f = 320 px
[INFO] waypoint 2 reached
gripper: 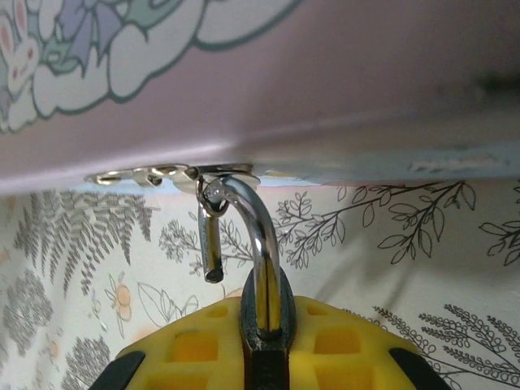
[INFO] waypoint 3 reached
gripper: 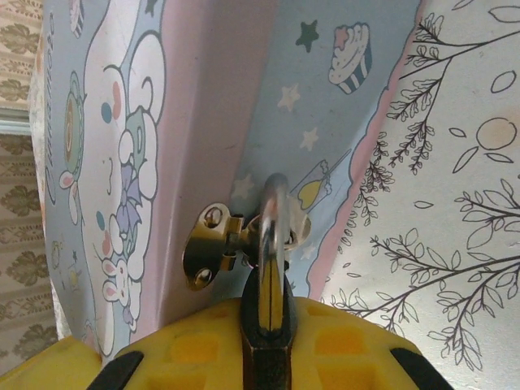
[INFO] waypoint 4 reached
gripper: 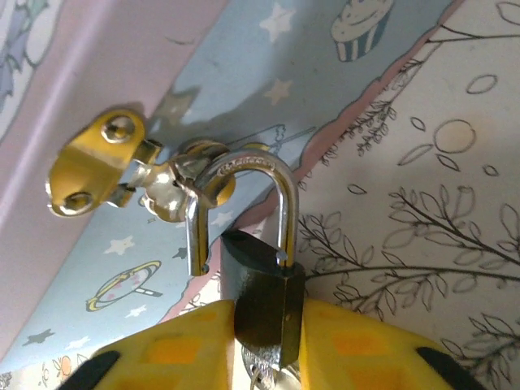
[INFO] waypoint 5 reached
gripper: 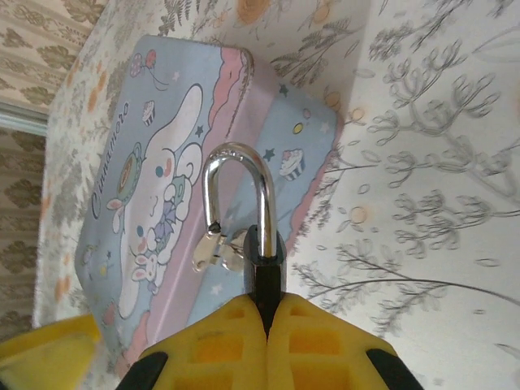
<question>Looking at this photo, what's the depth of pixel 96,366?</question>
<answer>~14.2 inches</answer>
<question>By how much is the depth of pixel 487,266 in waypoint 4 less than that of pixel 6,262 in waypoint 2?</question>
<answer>6.6 inches</answer>
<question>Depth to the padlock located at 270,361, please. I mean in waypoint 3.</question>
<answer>~2.6 inches</answer>
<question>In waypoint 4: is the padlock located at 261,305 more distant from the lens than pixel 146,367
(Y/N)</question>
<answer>Y</answer>
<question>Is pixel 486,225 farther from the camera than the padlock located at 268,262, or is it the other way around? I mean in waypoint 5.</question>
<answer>Pixel 486,225</answer>
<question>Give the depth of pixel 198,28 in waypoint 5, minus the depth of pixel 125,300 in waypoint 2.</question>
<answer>5.7 inches</answer>
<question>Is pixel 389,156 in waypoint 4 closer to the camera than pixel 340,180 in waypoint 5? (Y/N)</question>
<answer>Y</answer>
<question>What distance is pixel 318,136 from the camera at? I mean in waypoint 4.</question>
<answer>~3.6 inches</answer>
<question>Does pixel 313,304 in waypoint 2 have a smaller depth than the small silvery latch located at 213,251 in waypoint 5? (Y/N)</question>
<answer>Y</answer>
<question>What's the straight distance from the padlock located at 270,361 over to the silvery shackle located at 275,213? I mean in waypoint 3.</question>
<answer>~1.2 inches</answer>
